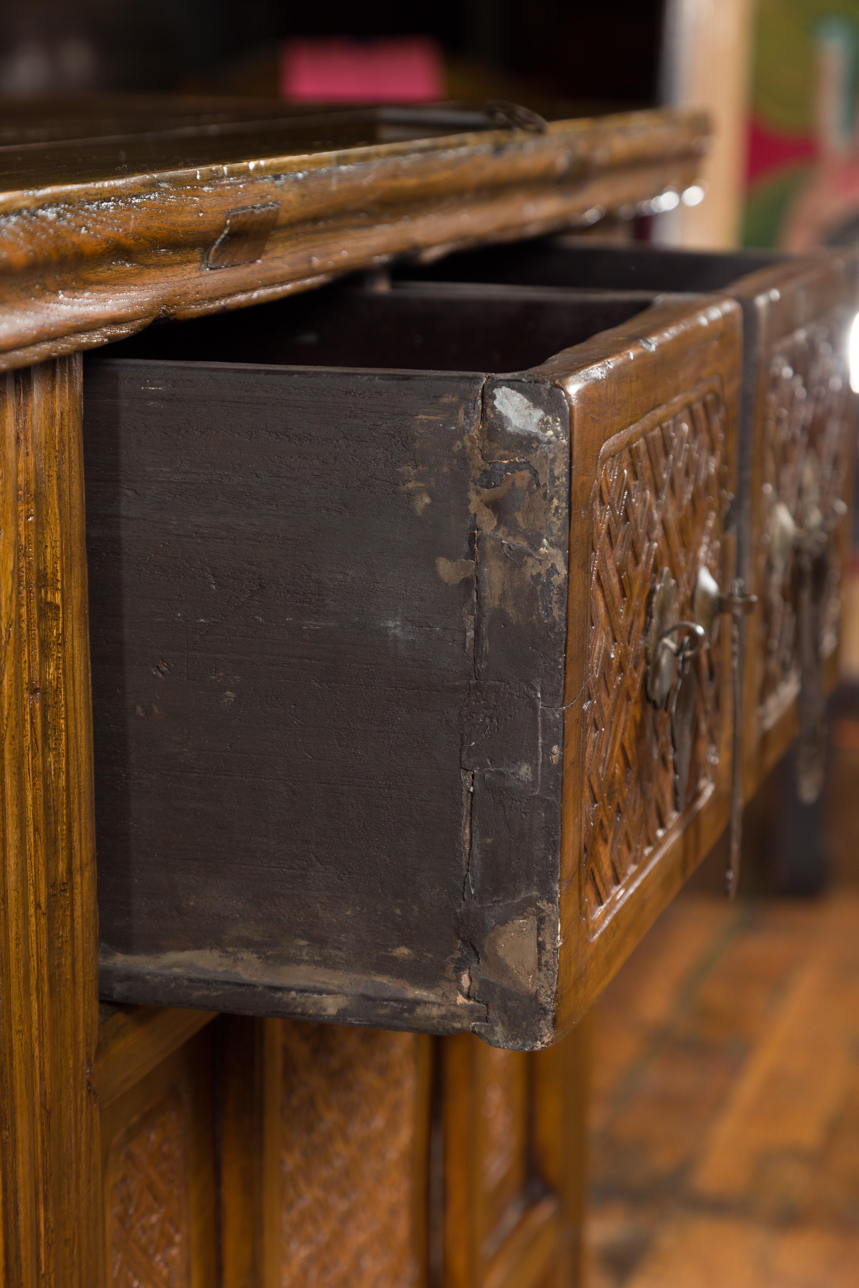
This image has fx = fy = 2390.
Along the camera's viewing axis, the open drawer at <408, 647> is 0.63 m out.
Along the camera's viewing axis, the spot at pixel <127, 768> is 0.66 m out.
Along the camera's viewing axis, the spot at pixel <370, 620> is 0.63 m out.
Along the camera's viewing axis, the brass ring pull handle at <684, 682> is 0.72 m out.
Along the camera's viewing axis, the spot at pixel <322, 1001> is 0.66 m out.
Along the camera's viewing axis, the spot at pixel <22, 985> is 0.63 m out.
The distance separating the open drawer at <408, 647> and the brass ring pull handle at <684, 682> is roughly 0.12 m.
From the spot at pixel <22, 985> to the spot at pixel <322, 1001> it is 0.08 m.
